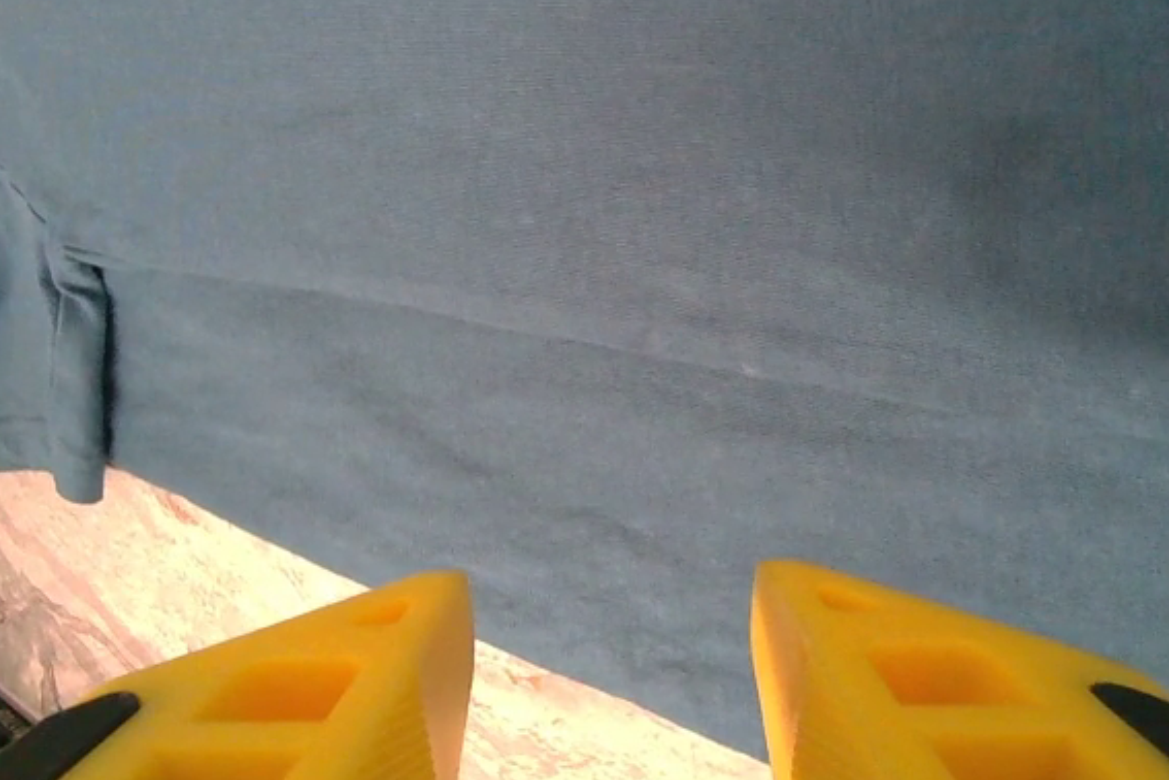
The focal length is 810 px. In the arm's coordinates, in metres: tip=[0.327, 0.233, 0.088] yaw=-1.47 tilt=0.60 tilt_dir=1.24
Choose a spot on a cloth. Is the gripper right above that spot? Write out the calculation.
Cloth: pixel (592, 205)
Spot straight below the gripper: (810, 414)
Gap right in the picture ≈ -0.046 m
Gap up in the picture ≈ 0.039 m
Picture right, in the arm's axes = (cos(yaw), sin(yaw)) = (cos(-1.47), sin(-1.47)) = (0.101, -0.995)
Picture up, in the arm's axes = (-sin(yaw), cos(yaw)) = (0.995, 0.101)
Move = gap right * picture right + gap up * picture up = -0.046 * (0.101, -0.995) + 0.039 * (0.995, 0.101) = (0.034, 0.050) m
Target = tip + move = (0.327, 0.233) + (0.034, 0.050) = (0.361, 0.283) m
Distance to move = sqrt(0.034^2 + 0.050^2) = 0.060 m
Lined up (within 0.02 m)? 0.060 >= 0.02, so no
